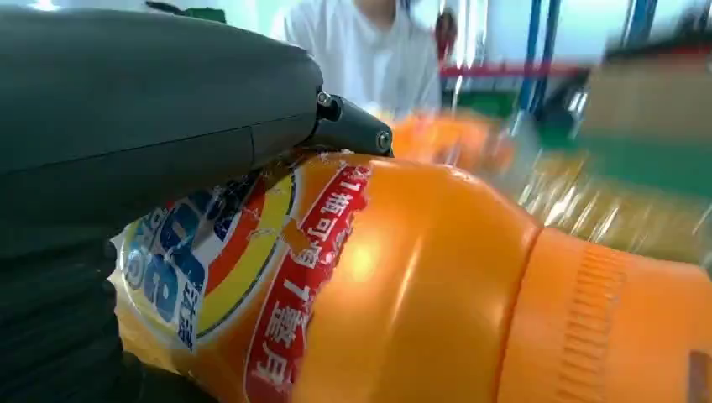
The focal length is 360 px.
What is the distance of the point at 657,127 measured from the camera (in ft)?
1.654

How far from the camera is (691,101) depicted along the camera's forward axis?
476 millimetres

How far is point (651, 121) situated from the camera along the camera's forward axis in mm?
507

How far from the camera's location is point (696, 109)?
1.560 feet

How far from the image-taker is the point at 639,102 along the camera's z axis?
509 millimetres
